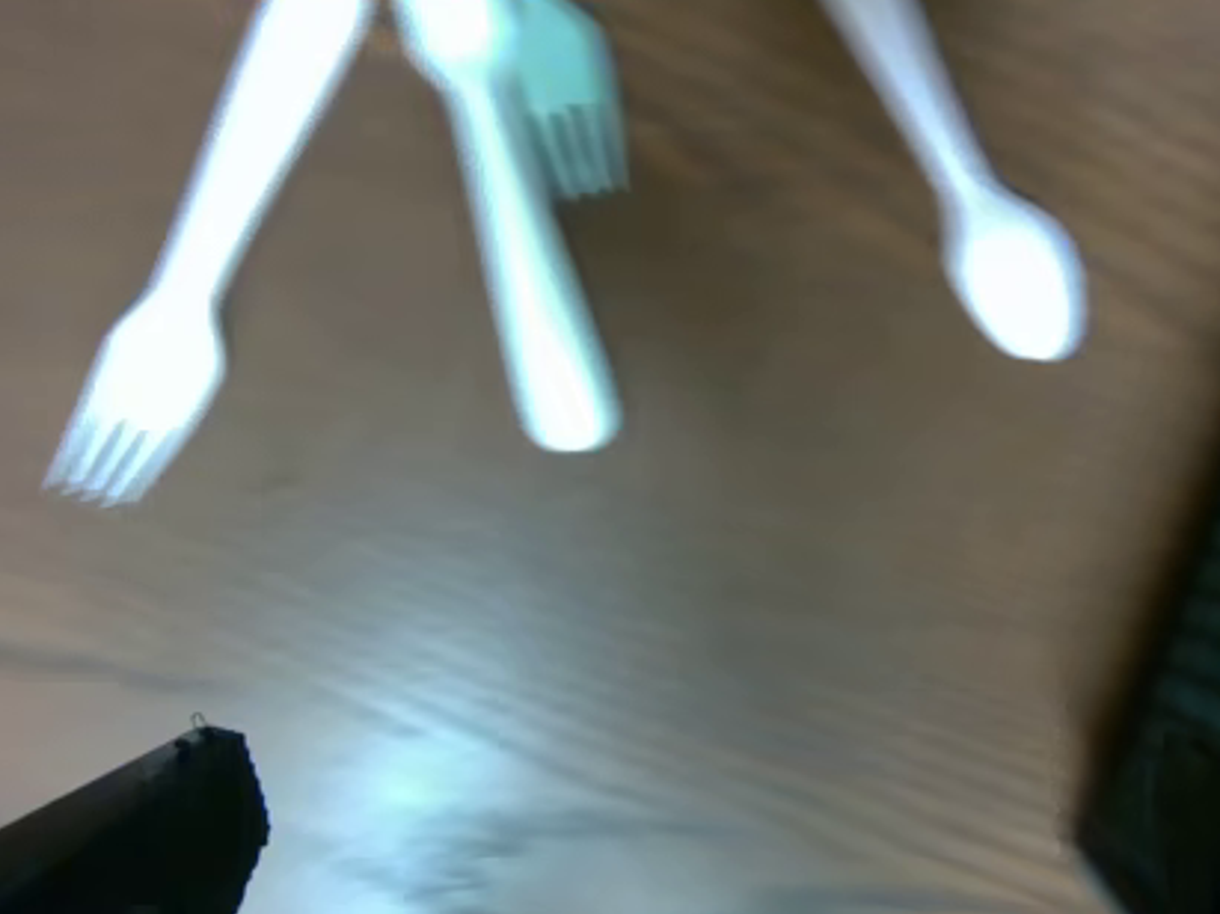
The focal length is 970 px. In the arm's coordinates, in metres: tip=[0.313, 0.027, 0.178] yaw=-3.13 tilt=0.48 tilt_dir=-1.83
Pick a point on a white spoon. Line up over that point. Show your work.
White spoon: at (1016, 274)
Where the gripper would land: (604, 558)
Offset right in the picture ≈ 0.122 m
Offset up in the picture ≈ 0.086 m
Picture right, in the arm's axes = (cos(yaw), sin(yaw)) = (cos(-3.13), sin(-3.13)) = (-1.000, -0.012)
Picture up, in the arm's axes = (-sin(yaw), cos(yaw)) = (0.012, -1.000)
Move = offset right × picture right + offset up × picture up = 0.122 × (-1.000, -0.012) + 0.086 × (0.012, -1.000) = (-0.121, -0.087) m
Goal = tip + move = (0.313, 0.027) + (-0.121, -0.087) = (0.192, -0.060) m
Length of the move = √((-0.121)² + (-0.087)²) = 0.149 m
Lined up already (within 0.02 m)? 0.149 ≥ 0.02, so no
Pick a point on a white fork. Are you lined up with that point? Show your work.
White fork: at (158, 372)
Where the gripper would land: (604, 558)
Offset right in the picture ≈ -0.123 m
Offset up in the picture ≈ 0.052 m
Picture right, in the arm's axes = (cos(yaw), sin(yaw)) = (cos(-3.13), sin(-3.13)) = (-1.000, -0.012)
Picture up, in the arm's axes = (-sin(yaw), cos(yaw)) = (0.012, -1.000)
Move = offset right × picture right + offset up × picture up = -0.123 × (-1.000, -0.012) + 0.052 × (0.012, -1.000) = (0.124, -0.051) m
Goal = tip + move = (0.313, 0.027) + (0.124, -0.051) = (0.437, -0.024) m
Length of the move = √(0.124² + (-0.051)²) = 0.134 m
Lined up (within 0.02 m)? 0.134 ≥ 0.02, so no
